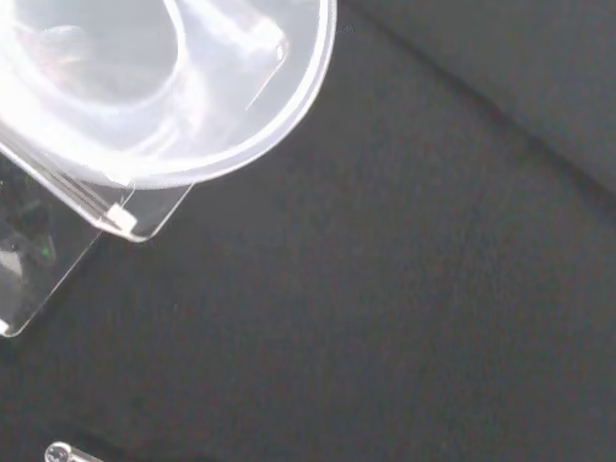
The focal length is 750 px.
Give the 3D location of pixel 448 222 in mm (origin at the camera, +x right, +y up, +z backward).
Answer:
(89, 6, -478)

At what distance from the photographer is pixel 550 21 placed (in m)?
0.566

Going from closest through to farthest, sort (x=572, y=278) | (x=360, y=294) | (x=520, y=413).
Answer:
(x=360, y=294), (x=520, y=413), (x=572, y=278)

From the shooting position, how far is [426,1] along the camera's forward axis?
0.509 metres

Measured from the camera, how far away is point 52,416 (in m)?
0.340

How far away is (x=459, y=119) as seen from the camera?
0.501 m

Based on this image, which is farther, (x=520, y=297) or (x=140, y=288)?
(x=520, y=297)

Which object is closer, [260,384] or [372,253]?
[260,384]

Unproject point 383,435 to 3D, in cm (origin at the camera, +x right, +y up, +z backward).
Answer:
(4.2, -11.4, -42.3)

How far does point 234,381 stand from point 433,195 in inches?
7.03

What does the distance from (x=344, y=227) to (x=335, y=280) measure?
1.27 inches

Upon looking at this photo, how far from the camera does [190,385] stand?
14.73 inches

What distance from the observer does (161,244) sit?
0.382m

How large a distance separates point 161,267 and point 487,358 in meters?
0.215

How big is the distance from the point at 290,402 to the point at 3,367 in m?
0.145

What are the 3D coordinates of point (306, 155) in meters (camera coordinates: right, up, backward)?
(-0.001, 0.045, -0.436)

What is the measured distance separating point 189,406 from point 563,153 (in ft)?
1.074

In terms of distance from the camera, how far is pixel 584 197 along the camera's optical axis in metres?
0.544

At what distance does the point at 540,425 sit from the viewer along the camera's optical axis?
1.573 feet

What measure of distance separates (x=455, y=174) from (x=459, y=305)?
3.36 inches

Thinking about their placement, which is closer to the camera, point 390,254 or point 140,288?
point 140,288

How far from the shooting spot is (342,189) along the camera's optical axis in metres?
0.444

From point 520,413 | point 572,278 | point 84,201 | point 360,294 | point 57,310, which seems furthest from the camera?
point 572,278
